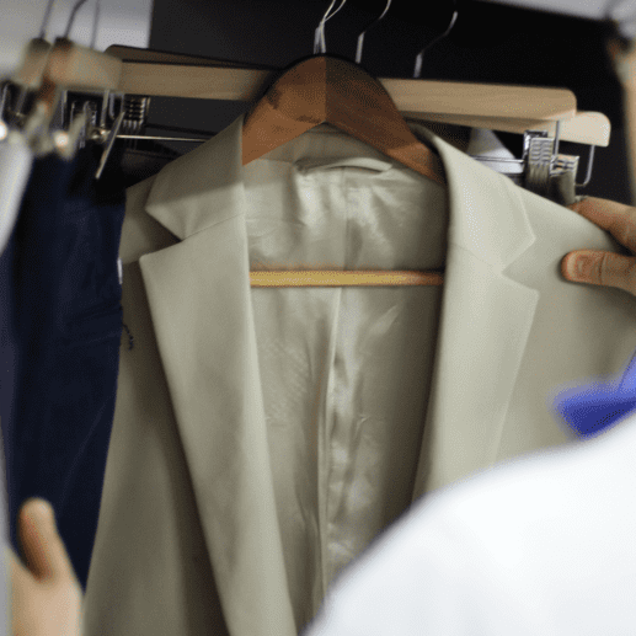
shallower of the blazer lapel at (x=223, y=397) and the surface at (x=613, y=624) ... the surface at (x=613, y=624)
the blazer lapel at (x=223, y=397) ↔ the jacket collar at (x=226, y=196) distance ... 15 centimeters
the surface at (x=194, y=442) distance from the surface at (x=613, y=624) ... 38 centimeters
